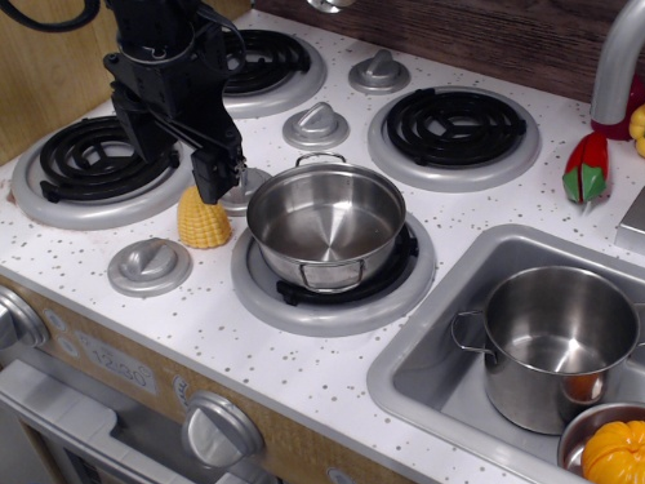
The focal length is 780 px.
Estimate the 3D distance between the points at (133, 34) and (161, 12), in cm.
2.4
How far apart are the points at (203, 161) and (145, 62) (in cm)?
6.5
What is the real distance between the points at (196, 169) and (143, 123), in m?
0.056
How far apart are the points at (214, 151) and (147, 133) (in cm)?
7.2
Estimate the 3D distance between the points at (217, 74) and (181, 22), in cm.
4.7
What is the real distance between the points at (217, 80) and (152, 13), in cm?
7.1
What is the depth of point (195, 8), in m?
0.401
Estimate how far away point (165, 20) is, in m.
0.388
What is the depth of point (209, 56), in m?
0.435
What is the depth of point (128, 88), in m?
0.464
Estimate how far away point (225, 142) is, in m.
0.436
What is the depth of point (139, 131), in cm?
48.6
